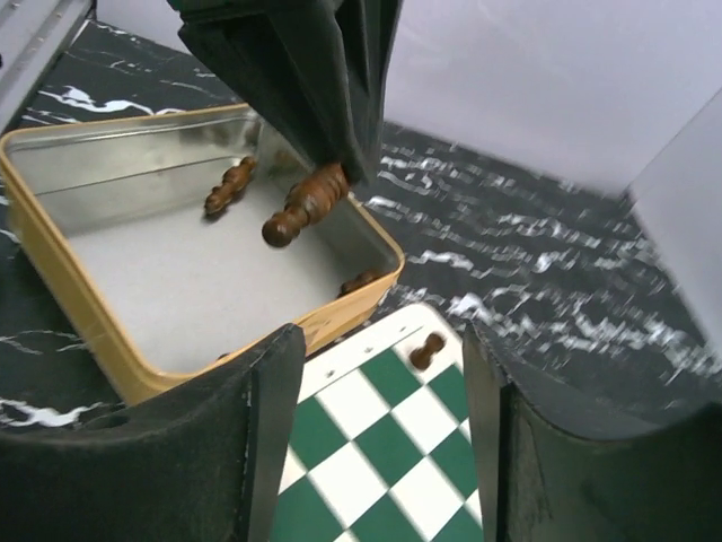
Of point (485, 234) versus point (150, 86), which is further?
point (485, 234)

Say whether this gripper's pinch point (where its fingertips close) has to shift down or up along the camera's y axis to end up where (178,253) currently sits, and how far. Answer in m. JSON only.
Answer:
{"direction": "up", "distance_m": 0.031}

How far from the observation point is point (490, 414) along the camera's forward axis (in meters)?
0.090

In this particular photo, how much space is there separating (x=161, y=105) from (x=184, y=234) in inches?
5.90

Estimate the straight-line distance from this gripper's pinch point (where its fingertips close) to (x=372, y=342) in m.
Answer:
0.210

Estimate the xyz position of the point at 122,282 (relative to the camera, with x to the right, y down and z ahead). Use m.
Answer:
(-0.147, 0.007, 0.315)

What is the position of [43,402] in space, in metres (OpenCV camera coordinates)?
(-0.160, 0.066, 0.260)

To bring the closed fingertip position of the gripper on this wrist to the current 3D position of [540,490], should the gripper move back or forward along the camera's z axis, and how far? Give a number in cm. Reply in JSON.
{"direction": "back", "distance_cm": 9.1}

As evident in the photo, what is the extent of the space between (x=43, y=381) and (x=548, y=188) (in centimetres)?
56.7

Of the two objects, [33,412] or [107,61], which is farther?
[107,61]

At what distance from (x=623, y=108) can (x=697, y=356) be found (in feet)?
1.108

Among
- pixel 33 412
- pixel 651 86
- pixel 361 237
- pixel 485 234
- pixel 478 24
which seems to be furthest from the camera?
pixel 651 86

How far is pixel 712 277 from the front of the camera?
1.904 feet

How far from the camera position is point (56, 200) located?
332 millimetres

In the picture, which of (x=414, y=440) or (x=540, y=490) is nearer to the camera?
(x=540, y=490)

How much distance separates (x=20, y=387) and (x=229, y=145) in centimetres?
22.8

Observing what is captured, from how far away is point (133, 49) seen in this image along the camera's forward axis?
476 mm

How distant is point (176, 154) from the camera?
0.380 m

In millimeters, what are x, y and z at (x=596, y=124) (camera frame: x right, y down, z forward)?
(326, -203, 650)

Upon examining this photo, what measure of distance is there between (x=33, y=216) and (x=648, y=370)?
511 millimetres

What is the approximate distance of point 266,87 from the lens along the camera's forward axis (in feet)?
0.598

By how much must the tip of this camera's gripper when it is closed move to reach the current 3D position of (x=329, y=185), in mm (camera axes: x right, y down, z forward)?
(-18, -52, 40)

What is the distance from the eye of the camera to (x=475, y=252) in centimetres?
47.5

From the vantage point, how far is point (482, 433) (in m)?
0.098

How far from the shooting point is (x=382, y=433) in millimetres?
314

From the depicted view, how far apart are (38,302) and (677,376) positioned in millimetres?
548

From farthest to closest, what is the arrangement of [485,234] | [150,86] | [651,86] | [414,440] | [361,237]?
[651,86], [485,234], [150,86], [361,237], [414,440]
